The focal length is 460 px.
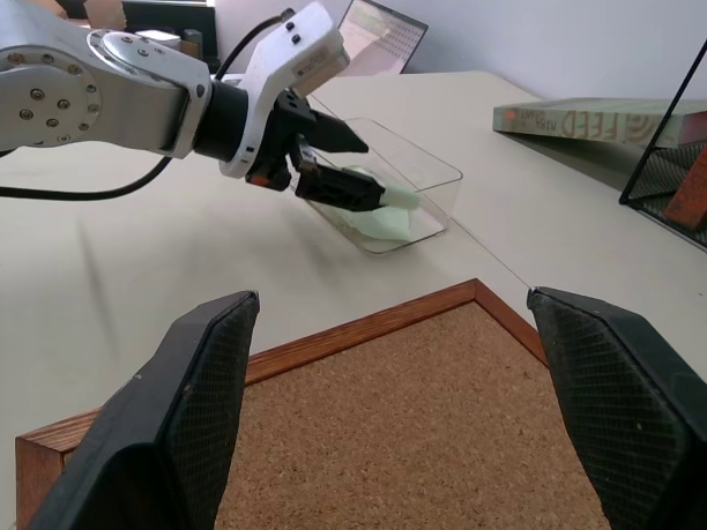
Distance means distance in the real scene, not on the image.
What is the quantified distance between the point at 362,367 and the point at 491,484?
3.53 inches

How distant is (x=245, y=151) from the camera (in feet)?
0.937

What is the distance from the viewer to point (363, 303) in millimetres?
324

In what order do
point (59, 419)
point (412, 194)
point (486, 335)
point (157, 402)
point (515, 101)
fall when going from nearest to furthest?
point (157, 402)
point (59, 419)
point (486, 335)
point (412, 194)
point (515, 101)

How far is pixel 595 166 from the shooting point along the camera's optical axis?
0.594 meters

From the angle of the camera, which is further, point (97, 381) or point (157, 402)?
point (97, 381)

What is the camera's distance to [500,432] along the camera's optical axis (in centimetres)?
23.8

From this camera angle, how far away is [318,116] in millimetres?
313

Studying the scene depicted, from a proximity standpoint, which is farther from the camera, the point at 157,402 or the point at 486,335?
the point at 486,335

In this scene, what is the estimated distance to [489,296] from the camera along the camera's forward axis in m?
0.328

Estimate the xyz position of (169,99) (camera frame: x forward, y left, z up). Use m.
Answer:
(0.254, 0.106, 0.095)

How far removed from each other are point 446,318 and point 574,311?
22.2 centimetres

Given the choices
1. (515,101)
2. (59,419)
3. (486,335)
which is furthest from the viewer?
(515,101)

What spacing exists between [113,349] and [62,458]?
0.075m

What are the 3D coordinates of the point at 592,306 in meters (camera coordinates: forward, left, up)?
(0.083, -0.044, -0.008)

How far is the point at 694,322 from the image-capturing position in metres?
0.364

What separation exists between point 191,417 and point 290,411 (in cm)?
17.9

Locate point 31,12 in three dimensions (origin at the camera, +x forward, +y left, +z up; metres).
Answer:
(0.214, 0.157, 0.124)

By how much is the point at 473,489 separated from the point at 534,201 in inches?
14.50

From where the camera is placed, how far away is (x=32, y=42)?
20.0 centimetres

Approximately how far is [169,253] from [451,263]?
22.5 centimetres

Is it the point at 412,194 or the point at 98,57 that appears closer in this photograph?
the point at 98,57

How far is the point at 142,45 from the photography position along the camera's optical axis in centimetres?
25.3
